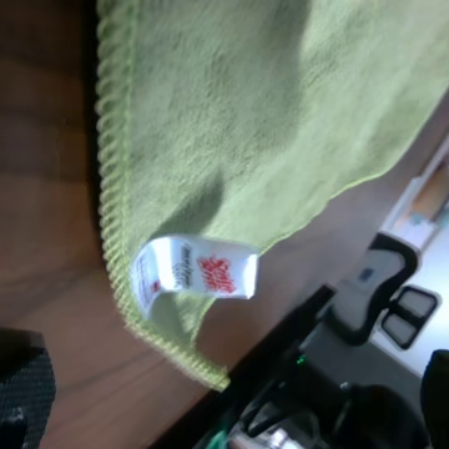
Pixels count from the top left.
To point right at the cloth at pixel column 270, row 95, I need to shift one centimetre right and five centimetres up.
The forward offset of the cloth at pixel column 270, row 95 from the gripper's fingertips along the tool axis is five centimetres.
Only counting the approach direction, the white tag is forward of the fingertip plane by two centimetres.
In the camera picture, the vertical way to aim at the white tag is up.
